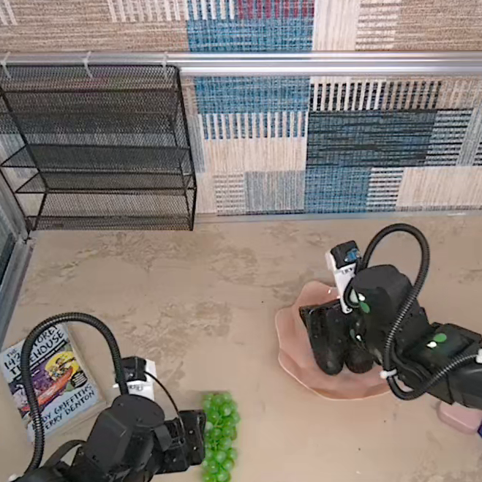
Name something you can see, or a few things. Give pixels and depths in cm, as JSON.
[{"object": "black wire shelf rack", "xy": [82, 148], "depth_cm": 112.9}]
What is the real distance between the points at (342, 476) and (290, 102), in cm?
67.7
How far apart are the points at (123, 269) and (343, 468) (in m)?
0.591
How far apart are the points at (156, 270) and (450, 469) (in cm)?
66.6
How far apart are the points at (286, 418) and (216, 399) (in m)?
0.122
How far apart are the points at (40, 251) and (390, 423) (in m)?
0.798
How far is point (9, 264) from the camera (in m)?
1.221
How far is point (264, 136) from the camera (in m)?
1.121
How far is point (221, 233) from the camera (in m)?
1.215
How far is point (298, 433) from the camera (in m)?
0.920
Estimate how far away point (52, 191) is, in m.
1.174
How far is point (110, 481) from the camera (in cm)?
54.8
